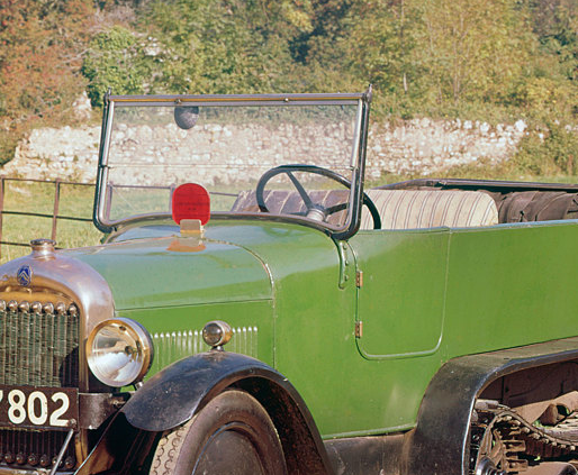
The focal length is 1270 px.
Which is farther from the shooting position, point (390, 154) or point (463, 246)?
point (390, 154)

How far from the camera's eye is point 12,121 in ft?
102

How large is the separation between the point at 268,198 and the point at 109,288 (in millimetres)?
1269

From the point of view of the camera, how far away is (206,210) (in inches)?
210

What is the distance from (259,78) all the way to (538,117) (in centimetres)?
808

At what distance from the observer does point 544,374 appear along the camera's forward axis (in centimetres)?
644

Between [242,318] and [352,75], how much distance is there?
3186 centimetres

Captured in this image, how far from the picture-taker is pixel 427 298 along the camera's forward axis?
557 cm

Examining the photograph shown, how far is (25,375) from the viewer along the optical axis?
14.6 ft

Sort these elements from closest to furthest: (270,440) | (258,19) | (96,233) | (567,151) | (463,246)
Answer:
(270,440), (463,246), (96,233), (567,151), (258,19)

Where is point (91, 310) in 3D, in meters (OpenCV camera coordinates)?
(-0.68, 0.25, 4.36)

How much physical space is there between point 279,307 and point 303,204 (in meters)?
0.68

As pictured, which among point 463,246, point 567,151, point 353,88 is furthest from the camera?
point 353,88

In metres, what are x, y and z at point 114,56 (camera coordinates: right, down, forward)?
(-4.70, -4.86, 34.27)

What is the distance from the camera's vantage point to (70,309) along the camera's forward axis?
4.38 meters

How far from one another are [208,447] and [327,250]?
1224mm

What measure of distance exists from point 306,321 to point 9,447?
128 cm

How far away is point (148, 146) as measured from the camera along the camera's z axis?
581 centimetres

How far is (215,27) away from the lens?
35.3 m

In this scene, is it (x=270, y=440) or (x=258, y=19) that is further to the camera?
(x=258, y=19)

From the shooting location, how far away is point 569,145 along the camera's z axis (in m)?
29.2

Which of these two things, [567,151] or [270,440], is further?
[567,151]

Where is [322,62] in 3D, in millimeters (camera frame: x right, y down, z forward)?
(1139, -6043, 44209)
